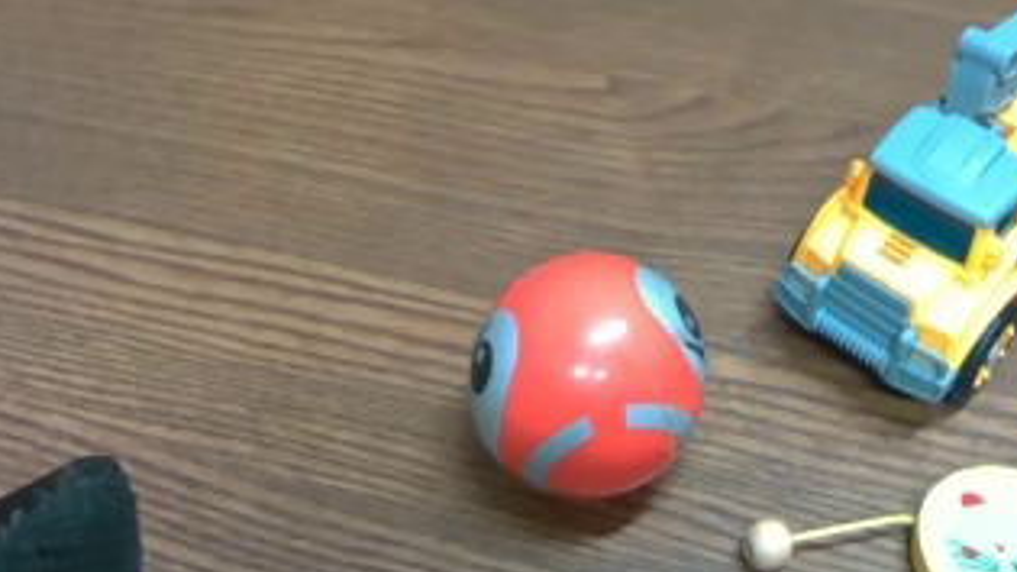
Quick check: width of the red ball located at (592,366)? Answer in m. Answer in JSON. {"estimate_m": 0.054}
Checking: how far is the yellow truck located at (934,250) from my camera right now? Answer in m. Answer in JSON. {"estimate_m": 0.284}
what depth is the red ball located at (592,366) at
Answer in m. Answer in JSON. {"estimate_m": 0.236}
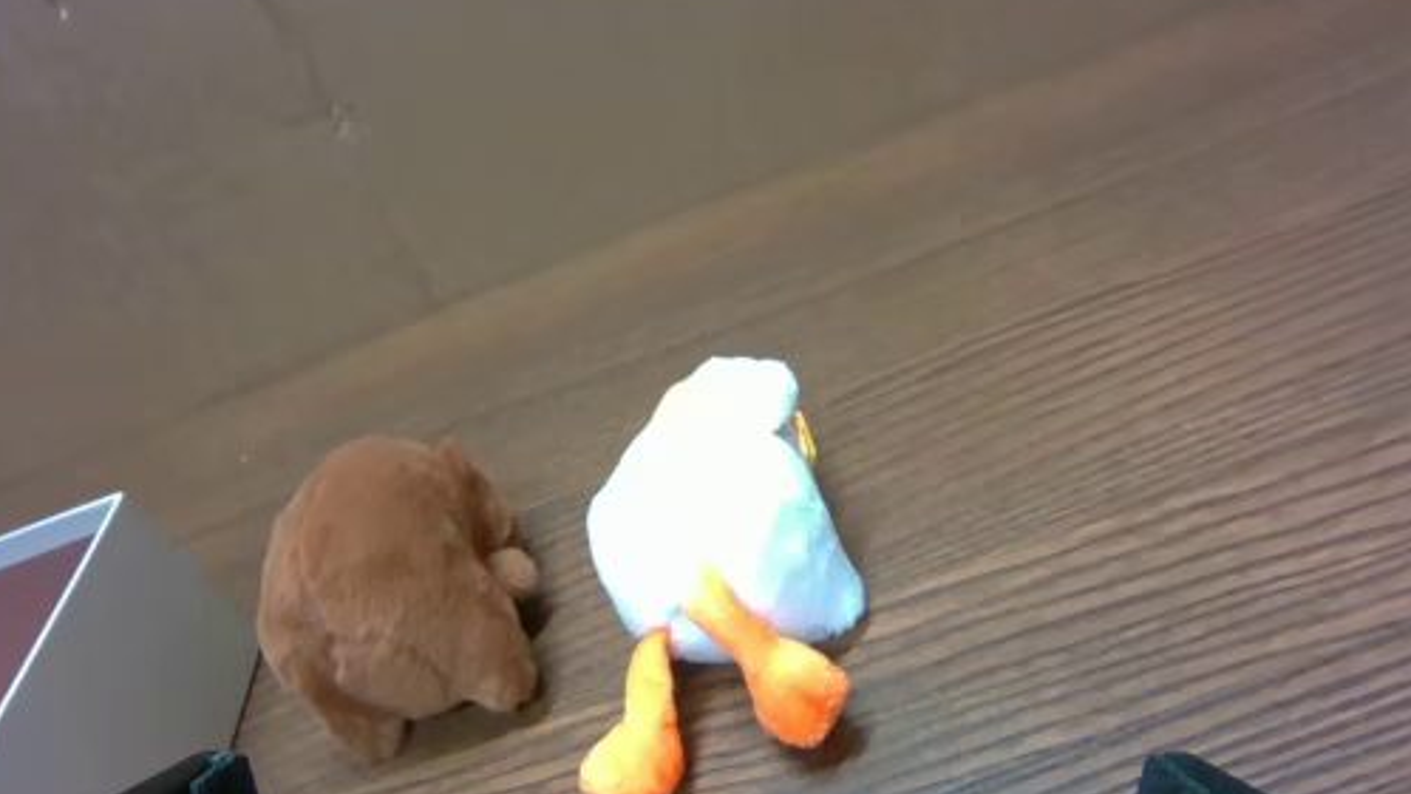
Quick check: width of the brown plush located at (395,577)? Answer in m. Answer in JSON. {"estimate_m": 0.097}
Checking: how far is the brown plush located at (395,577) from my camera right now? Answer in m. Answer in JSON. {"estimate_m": 0.288}
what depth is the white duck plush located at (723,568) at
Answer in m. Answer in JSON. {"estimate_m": 0.270}
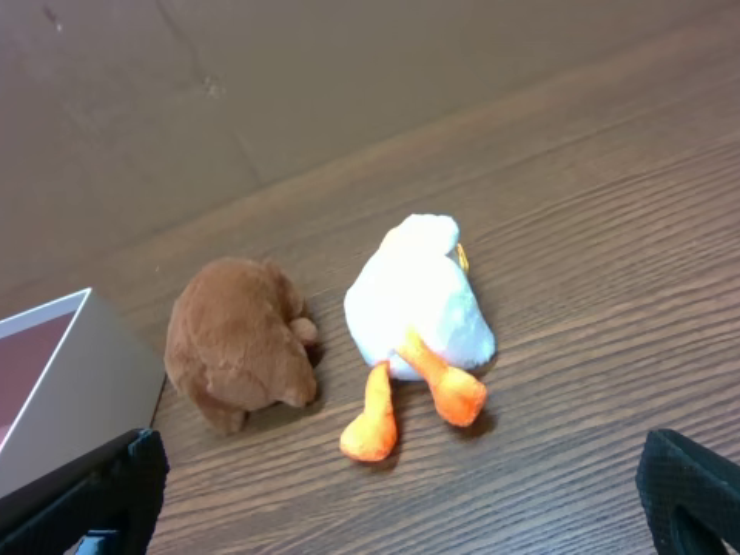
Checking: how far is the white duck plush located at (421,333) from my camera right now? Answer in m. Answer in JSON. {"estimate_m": 0.270}
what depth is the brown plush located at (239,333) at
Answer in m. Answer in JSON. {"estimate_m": 0.288}
